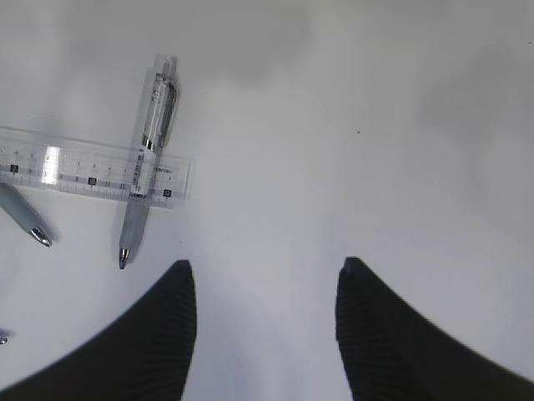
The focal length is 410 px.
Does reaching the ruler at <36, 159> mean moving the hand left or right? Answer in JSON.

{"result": "left"}

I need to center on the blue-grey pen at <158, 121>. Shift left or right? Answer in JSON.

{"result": "left"}

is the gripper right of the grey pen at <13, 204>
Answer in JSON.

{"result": true}

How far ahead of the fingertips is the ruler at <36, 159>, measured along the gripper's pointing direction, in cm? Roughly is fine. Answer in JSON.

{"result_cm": 16}

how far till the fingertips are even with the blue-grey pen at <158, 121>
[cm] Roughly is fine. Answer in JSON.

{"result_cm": 18}

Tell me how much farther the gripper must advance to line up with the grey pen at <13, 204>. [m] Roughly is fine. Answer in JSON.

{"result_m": 0.15}

